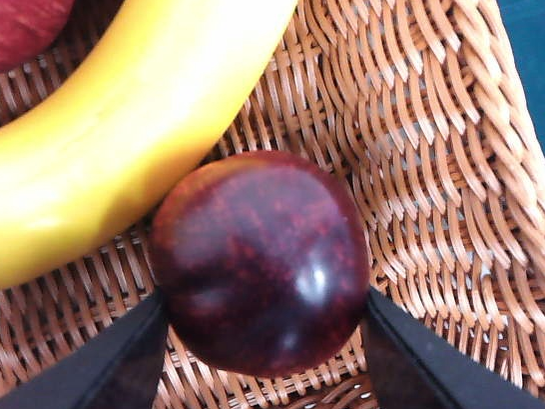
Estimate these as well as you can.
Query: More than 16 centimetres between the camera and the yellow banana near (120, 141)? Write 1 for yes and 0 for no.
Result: 0
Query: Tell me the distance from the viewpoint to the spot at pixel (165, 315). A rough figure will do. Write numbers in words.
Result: Eleven centimetres
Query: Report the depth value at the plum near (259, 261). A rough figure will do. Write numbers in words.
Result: Ten centimetres
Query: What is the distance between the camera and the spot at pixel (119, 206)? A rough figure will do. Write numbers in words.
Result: Twelve centimetres
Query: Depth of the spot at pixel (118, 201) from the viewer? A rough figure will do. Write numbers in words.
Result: Twelve centimetres
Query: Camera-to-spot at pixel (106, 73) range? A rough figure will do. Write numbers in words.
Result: Twelve centimetres
